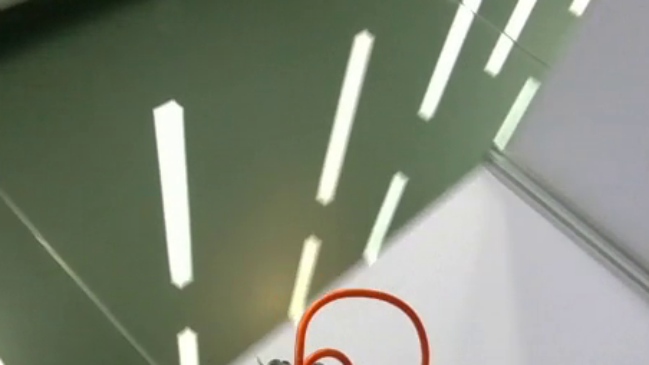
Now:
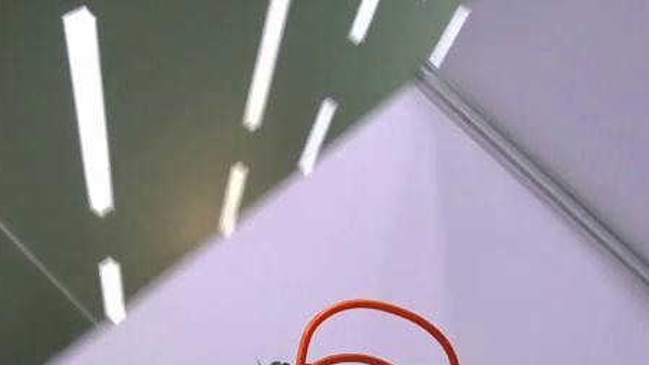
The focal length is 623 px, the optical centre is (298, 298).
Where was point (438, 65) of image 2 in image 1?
[505, 146]
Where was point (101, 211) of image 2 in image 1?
[181, 284]
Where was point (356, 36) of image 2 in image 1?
[426, 112]
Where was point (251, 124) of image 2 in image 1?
[324, 199]
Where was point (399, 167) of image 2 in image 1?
[469, 243]
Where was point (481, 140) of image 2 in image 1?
[551, 215]
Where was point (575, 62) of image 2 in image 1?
[643, 140]
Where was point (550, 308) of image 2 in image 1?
out of view
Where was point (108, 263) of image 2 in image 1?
[186, 333]
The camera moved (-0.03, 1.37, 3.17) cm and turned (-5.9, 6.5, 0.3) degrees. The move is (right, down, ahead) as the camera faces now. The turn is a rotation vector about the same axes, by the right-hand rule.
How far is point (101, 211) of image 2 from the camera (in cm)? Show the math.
In image 1: (181, 284)
Lens distortion: small
Without the rotation = (181, 284) rotated by (5.9, -6.5, -0.3) degrees = (104, 219)
Disparity in y = 219 − 211 = 8 px, too small to triangulate
Depth ≈ 98.1 cm
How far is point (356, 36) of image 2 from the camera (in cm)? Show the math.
In image 1: (426, 112)
Lens distortion: small
Without the rotation = (426, 112) rotated by (5.9, -6.5, -0.3) degrees = (356, 43)
Disparity in y = 43 − 36 = 7 px, too small to triangulate
Depth ≈ 131.0 cm
